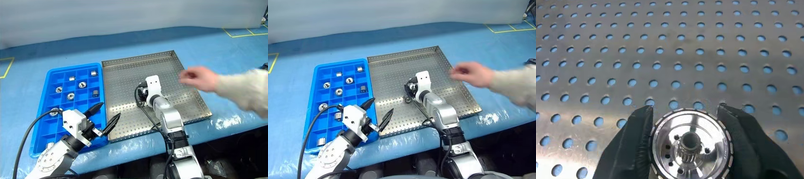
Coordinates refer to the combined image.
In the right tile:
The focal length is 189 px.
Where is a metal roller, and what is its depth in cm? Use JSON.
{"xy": [690, 153], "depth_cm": 8.0}
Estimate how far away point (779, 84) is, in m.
0.137
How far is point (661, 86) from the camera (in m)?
0.143
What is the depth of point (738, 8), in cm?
18.5
